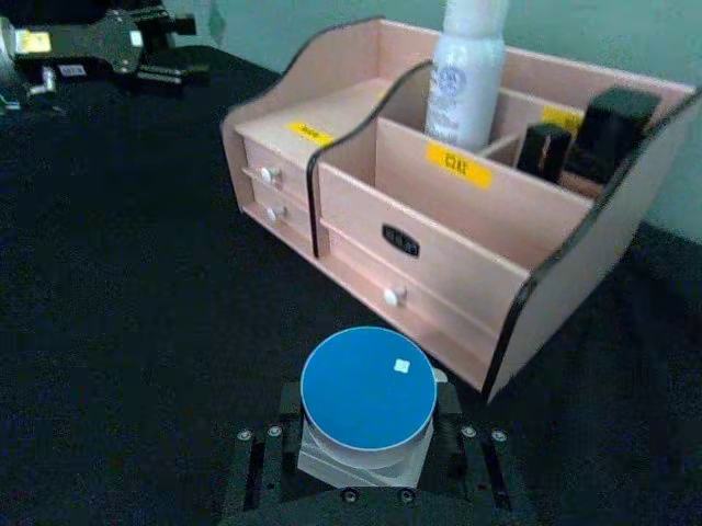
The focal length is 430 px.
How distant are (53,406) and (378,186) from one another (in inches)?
10.46

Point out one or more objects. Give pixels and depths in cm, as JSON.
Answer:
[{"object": "blue-lidded jar", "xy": [366, 386], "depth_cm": 14.7}]

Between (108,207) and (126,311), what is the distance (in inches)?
6.14

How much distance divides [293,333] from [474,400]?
0.409 feet

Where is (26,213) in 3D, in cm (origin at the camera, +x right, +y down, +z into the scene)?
(-31.2, -4.9, 41.5)

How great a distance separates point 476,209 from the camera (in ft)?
0.92

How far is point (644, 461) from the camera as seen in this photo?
225mm

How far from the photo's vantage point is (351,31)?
0.39 m

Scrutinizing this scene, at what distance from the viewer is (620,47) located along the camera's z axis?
35.0cm

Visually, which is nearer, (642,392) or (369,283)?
(642,392)

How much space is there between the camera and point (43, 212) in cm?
41.7

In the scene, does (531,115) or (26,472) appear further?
(531,115)

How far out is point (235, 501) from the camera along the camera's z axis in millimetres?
113

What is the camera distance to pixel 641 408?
0.811 feet

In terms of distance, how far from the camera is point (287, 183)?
0.34 m

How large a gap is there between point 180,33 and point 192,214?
0.589 feet

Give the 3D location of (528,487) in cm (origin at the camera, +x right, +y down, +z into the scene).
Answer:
(9.2, 11.4, 21.9)
